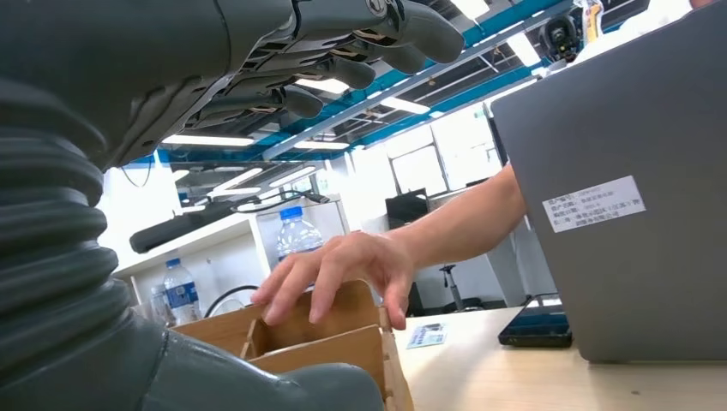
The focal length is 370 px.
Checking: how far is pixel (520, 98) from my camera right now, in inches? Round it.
I'd estimate 11 in.

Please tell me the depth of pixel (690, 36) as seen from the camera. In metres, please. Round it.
Pixel (690, 36) sits about 0.22 m away.

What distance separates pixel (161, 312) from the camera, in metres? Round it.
Estimated at 0.88 m.

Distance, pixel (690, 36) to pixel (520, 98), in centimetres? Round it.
Straight line: 10 cm.

